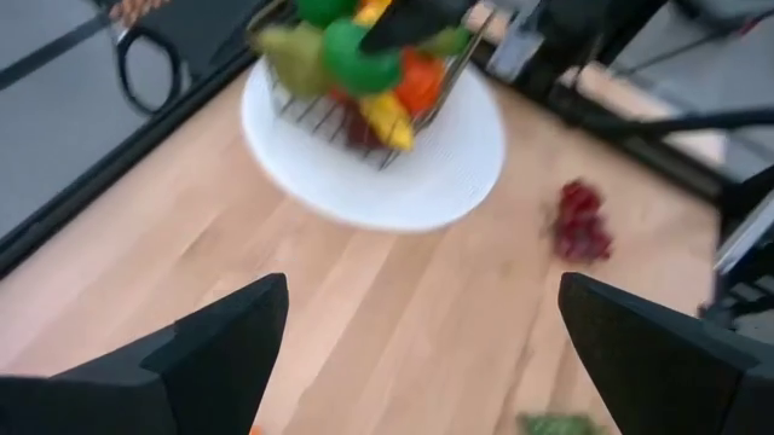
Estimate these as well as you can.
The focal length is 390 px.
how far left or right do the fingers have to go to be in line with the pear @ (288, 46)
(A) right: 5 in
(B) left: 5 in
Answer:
B
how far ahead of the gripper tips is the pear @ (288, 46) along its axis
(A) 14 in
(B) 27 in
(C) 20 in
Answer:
A
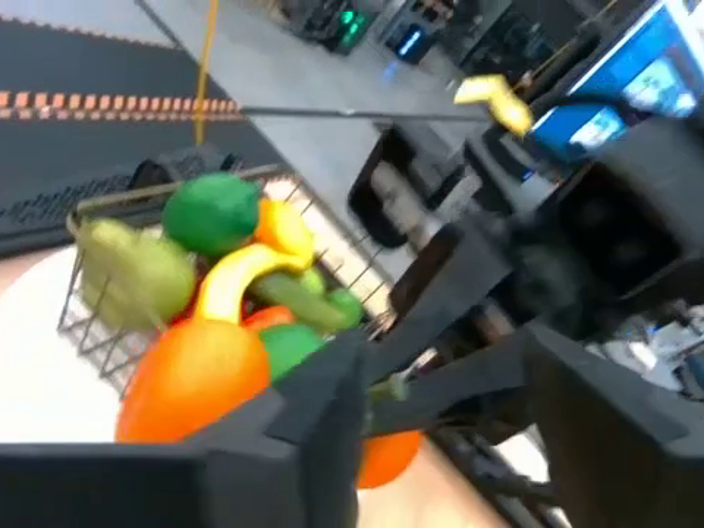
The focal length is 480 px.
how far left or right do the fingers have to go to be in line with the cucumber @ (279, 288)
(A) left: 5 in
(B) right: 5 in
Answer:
A
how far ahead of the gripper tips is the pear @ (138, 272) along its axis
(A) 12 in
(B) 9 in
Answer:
B
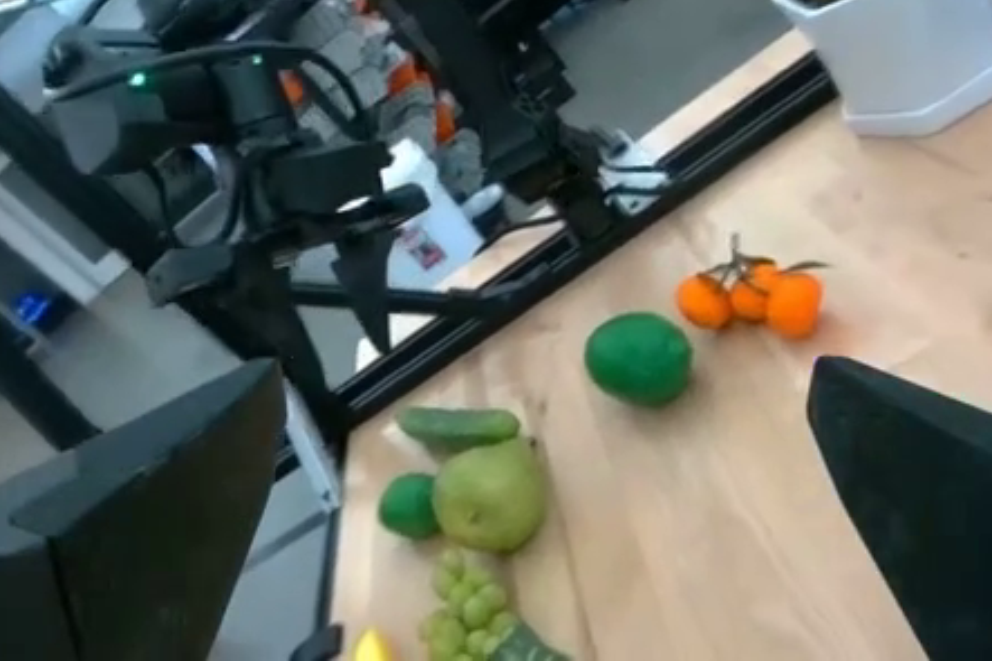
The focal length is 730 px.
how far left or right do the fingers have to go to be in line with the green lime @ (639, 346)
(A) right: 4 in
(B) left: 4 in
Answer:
A
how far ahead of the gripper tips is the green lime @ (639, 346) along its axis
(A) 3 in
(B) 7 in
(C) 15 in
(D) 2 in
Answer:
C
